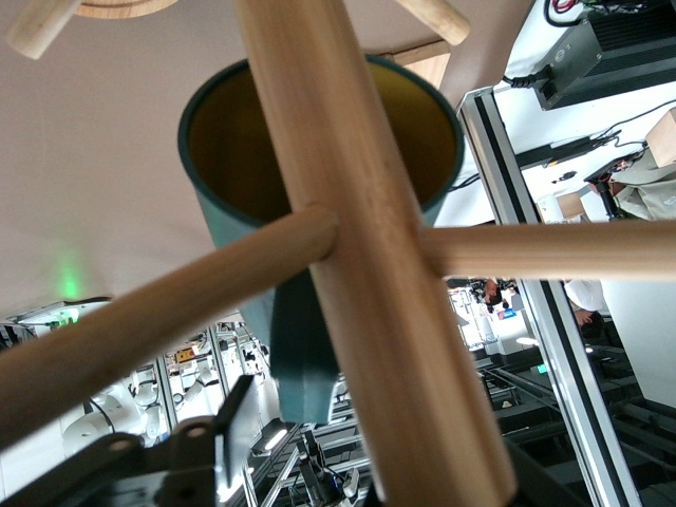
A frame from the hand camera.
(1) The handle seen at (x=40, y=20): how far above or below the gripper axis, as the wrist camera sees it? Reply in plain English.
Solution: Viewed through the wrist-mounted camera, the handle seen at (x=40, y=20) is displaced vertically from the gripper's boresight by 17.7 cm up.
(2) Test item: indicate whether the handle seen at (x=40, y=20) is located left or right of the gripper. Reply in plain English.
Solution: For alignment with the handle seen at (x=40, y=20), the direction of travel is left.
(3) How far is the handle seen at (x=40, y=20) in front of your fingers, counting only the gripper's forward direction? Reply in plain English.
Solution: Along the gripper's pointing direction, the handle seen at (x=40, y=20) lies ahead of the fingertips by 5.6 cm.
